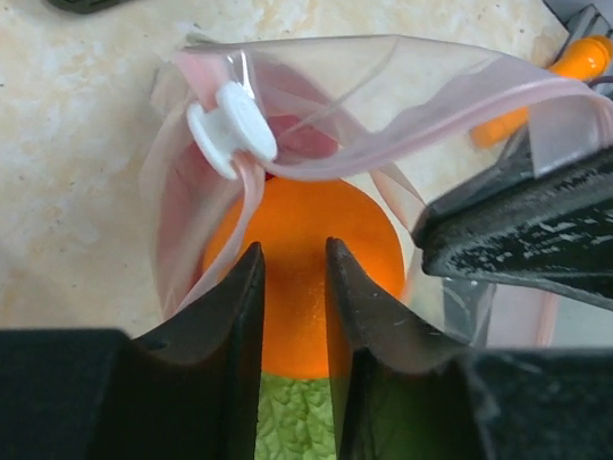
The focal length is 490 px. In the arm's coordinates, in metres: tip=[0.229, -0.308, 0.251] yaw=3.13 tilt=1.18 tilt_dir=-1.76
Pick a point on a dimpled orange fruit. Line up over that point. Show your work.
Dimpled orange fruit: at (311, 210)
Spot straight below the gripper: (297, 251)
Error right in the image ≈ 0.001 m
Error up in the image ≈ 0.011 m
Image right, in the arm's axes = (cos(yaw), sin(yaw)) = (cos(3.13), sin(3.13)) = (-1.000, 0.012)
Image up, in the arm's axes = (-sin(yaw), cos(yaw)) = (-0.012, -1.000)
Move = error right × image right + error up × image up = 0.001 × (-1.000, 0.012) + 0.011 × (-0.012, -1.000) = (-0.001, -0.011) m
Target = tip + move = (0.229, -0.308) + (-0.001, -0.011) = (0.228, -0.319) m
Length of the move = √((-0.001)² + (-0.011)²) = 0.011 m
Lined up to begin with (within 0.02 m)? 0.011 < 0.02, so yes
